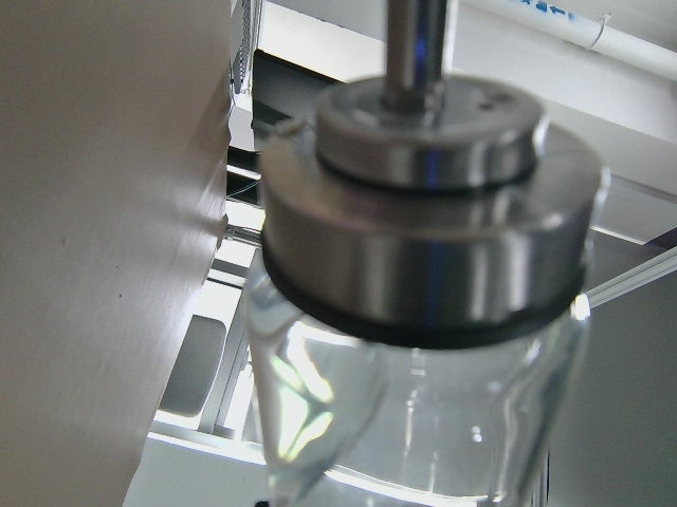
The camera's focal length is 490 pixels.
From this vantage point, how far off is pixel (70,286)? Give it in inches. 17.0 in.
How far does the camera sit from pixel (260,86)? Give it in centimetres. 88.2 cm.
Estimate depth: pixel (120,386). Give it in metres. 0.700 m.
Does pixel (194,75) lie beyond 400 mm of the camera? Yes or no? Yes.
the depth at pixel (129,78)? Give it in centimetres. 42.5 cm.
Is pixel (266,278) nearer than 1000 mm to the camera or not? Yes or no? Yes.
